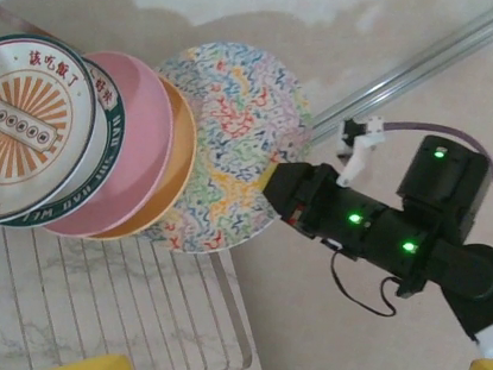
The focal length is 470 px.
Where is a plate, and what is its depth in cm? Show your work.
Position in the image: (247, 102)
Opposite edges: (219, 249), (239, 44)
Apparent span = sqrt((239 - 219)^2 + (249 - 44)^2) = 206 px
Physical span: about 24.1 cm
Depth = focal length * physical span / apparent span = 470 * 24.1 / 206 = 55.0 cm
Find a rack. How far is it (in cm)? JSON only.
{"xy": [16, 303], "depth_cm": 45.1}
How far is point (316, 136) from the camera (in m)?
0.864
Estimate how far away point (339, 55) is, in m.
0.732
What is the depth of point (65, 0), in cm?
51.9
